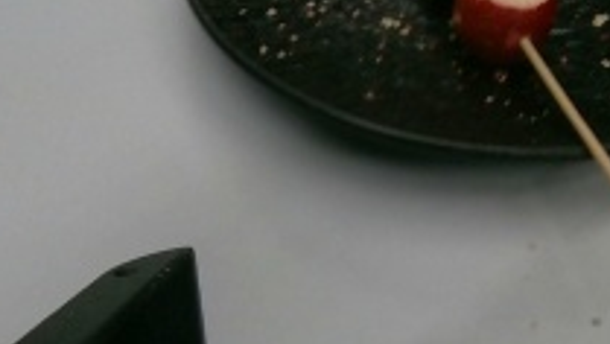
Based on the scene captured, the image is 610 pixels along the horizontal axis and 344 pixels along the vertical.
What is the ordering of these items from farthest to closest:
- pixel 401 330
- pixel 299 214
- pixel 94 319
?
pixel 299 214 → pixel 401 330 → pixel 94 319

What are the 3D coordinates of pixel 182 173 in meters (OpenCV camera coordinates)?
(-0.034, 0.001, 0.191)

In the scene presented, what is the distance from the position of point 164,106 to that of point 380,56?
6.8 centimetres

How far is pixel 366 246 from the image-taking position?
0.555 ft

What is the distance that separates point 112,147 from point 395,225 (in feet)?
0.29

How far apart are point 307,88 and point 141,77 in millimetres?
68

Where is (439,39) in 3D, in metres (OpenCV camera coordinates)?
(0.044, -0.043, 0.205)

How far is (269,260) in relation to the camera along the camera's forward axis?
0.17 metres

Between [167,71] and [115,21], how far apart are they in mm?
33

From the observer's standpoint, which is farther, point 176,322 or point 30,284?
point 30,284

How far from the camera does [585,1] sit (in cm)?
21.4

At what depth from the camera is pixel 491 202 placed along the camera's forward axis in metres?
0.17

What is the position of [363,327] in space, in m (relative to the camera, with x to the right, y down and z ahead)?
(0.014, 0.039, 0.154)

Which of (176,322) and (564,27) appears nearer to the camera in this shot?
(176,322)

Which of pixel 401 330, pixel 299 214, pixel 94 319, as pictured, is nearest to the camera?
pixel 94 319

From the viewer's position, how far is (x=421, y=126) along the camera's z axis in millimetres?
165

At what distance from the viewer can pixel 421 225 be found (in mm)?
171

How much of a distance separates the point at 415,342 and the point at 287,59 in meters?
0.09

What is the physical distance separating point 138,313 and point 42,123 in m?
0.14

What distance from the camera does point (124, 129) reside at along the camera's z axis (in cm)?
20.4

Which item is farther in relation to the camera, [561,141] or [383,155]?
[383,155]

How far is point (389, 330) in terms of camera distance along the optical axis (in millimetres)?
153

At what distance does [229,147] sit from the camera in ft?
0.64
